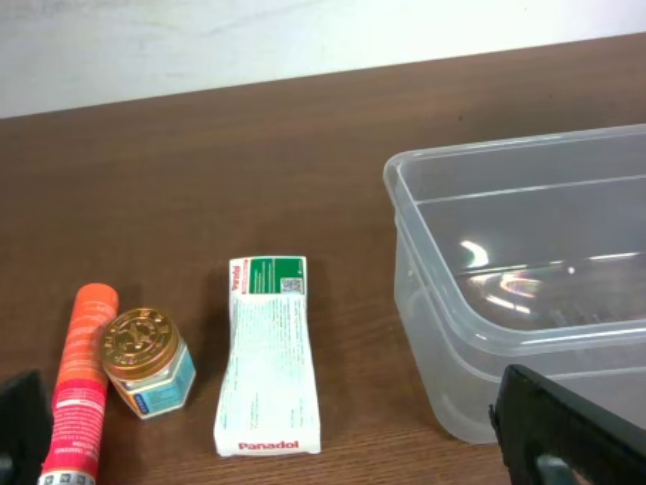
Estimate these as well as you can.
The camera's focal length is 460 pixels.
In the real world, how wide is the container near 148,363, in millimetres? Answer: Roughly 40 mm
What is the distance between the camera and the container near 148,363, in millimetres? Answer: Roughly 230 mm
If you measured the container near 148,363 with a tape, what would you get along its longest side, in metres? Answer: Roughly 0.059 m
